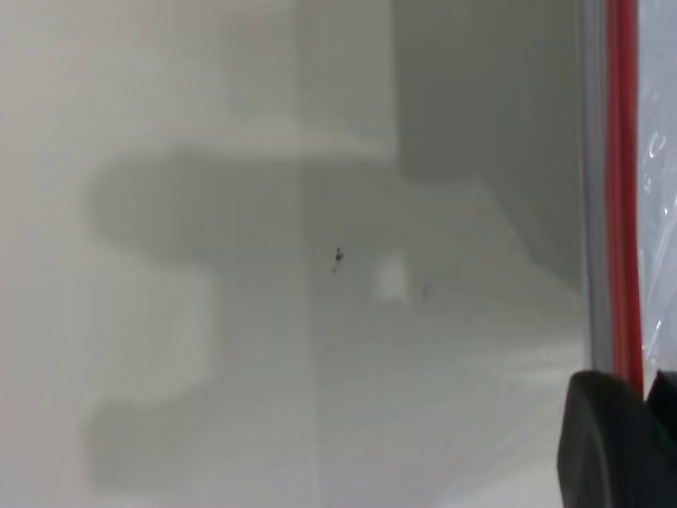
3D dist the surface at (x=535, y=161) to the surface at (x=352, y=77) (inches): 2.5
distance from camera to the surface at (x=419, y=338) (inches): 9.0
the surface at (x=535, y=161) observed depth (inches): 9.1
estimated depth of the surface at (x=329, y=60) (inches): 8.6
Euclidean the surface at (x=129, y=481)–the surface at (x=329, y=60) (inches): 5.5
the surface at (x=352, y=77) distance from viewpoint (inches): 8.7
